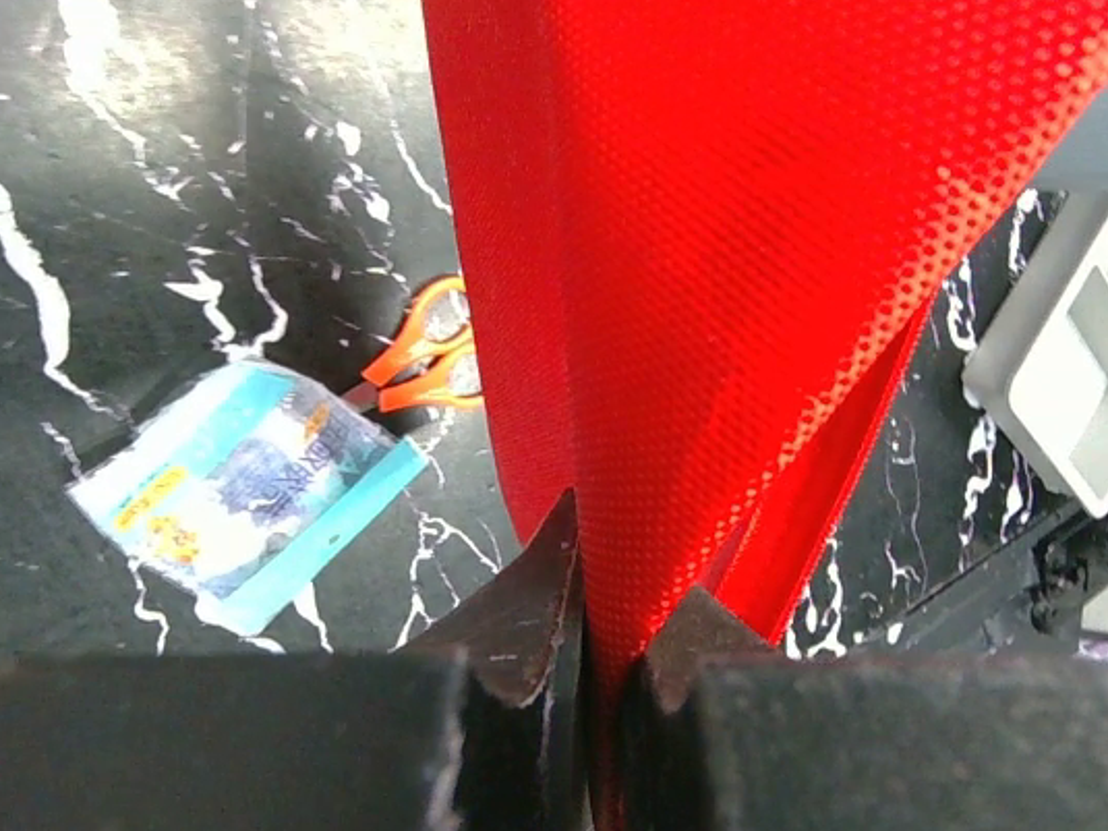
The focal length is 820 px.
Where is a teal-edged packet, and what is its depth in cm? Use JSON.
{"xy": [257, 473], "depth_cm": 23.6}
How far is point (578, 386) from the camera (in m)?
0.079
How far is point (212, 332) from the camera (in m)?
0.235
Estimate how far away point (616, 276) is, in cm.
7.3
